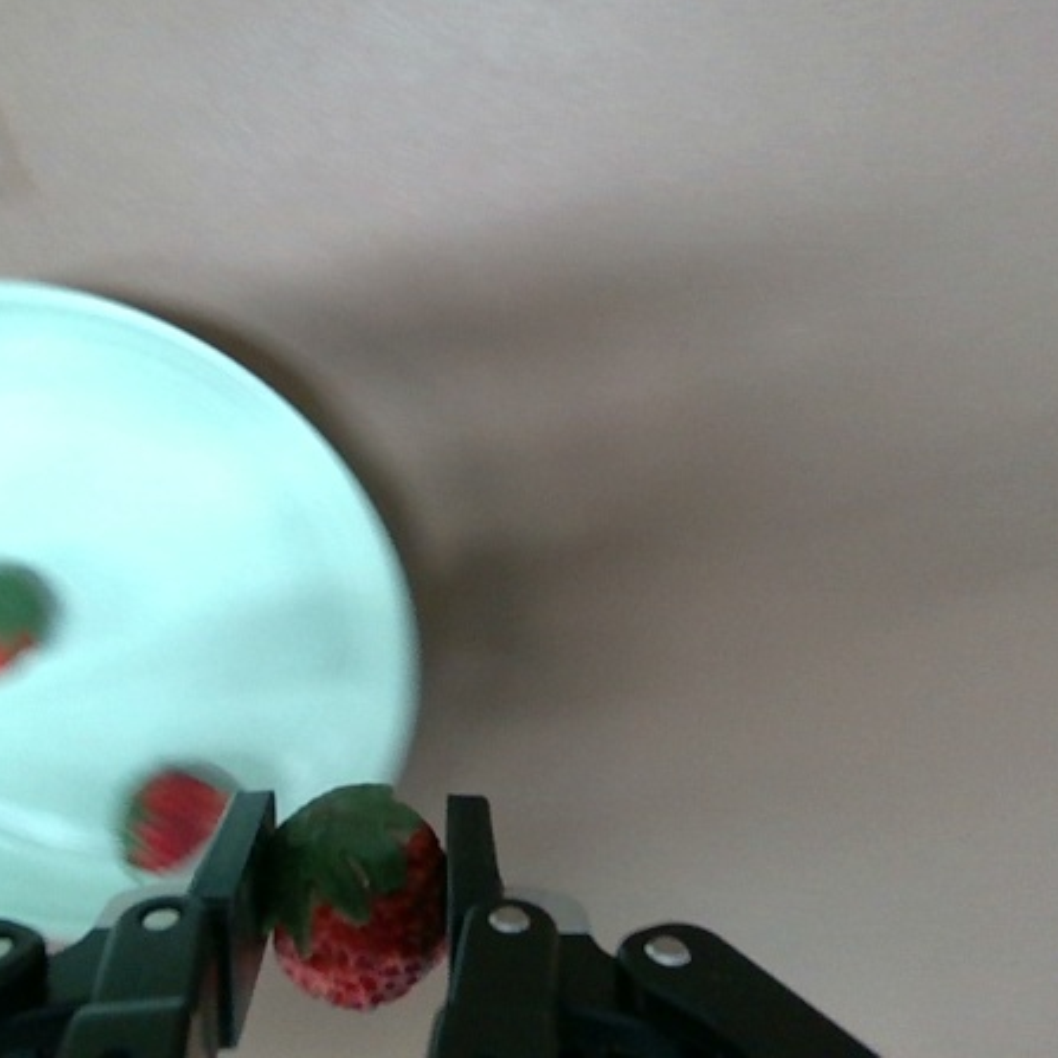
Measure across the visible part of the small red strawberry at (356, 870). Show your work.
Actual span ≈ 3.2 cm
Edge pixels: (351, 1007), (360, 787)
Apparent span = √((360 − 351)² + (1007 − 787)²) = 220 px
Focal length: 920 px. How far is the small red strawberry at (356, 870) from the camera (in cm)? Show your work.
Distance from the camera = focal length × actual span / apparent span = 920 × 3.2 / 220 = 13.4 cm
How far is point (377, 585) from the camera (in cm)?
24.3
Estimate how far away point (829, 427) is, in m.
0.239
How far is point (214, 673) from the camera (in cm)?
27.0
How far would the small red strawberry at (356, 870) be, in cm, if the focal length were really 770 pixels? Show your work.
Distance from the camera = focal length × actual span / apparent span = 770 × 3.2 / 220 = 11.2 cm
